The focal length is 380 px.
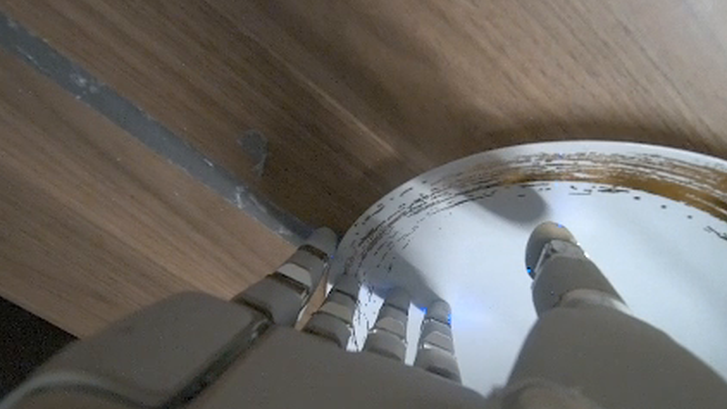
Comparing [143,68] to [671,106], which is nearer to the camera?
[671,106]

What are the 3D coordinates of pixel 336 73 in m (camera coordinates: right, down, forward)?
(-0.008, -0.040, 0.138)

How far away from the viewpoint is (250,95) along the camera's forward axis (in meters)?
0.150

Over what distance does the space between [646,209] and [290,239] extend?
0.469ft

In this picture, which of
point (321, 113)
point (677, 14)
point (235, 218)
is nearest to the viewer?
point (677, 14)

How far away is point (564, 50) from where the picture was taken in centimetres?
11.7

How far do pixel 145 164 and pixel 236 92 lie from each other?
0.185ft

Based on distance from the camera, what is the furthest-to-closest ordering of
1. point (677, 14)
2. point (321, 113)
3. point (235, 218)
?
point (235, 218) → point (321, 113) → point (677, 14)

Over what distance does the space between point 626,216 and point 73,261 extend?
260mm

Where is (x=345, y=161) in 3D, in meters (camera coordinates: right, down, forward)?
(-0.006, -0.014, 0.152)

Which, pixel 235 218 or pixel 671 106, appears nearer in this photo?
pixel 671 106

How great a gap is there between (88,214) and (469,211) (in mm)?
176

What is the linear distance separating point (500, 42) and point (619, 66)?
3.7 cm

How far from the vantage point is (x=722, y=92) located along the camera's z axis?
0.109 meters

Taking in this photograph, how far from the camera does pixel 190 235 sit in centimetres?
18.9

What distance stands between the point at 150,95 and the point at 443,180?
11.3 centimetres

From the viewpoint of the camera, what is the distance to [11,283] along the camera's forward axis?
0.778 ft

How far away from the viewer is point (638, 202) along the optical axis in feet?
0.412

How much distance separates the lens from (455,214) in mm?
144

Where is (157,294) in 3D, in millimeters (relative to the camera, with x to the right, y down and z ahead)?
(-107, 45, 214)

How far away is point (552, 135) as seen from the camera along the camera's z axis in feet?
0.419

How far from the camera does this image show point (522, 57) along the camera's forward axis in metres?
0.120
